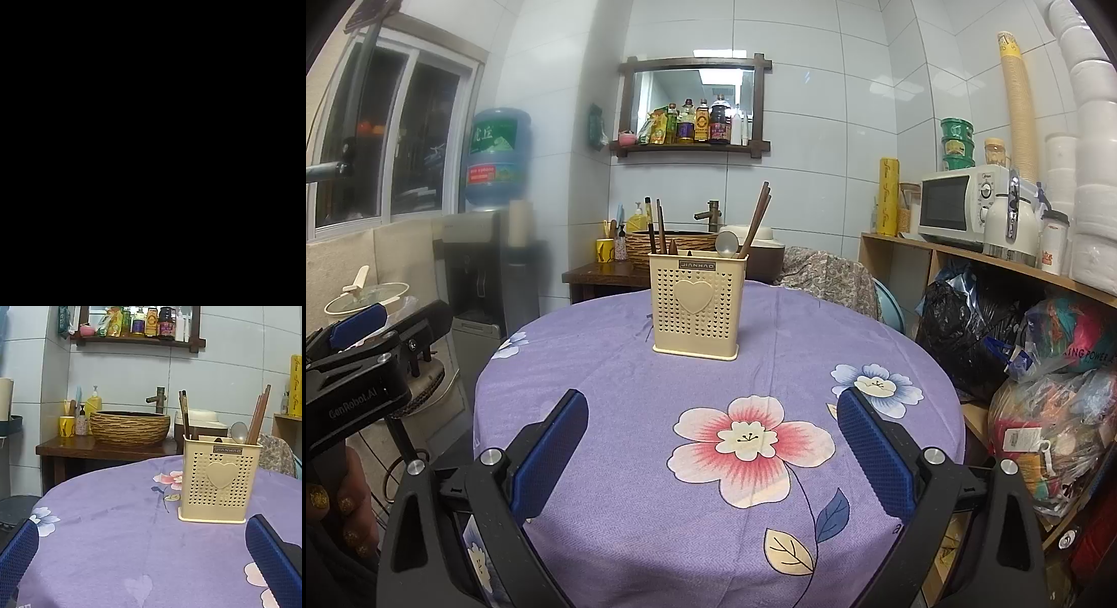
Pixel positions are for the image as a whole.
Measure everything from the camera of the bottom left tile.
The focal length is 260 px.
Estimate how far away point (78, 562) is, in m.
0.31
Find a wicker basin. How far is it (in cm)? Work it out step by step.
Location: (131, 427)
Edge pixels: (90, 427), (167, 431)
Apparent size = sqrt((167 - 90)**2 + (431 - 427)**2) = 77 px
Actual size ~ 34.7 cm
Depth = focal length * actual size / apparent size = 260 * 34.7 / 77 = 117.2 cm
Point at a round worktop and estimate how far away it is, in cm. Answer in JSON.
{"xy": [124, 541], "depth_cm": 38.0}
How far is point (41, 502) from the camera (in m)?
0.49
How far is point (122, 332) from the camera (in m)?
1.33
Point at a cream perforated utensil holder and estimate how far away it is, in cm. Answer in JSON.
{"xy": [220, 484], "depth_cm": 44.3}
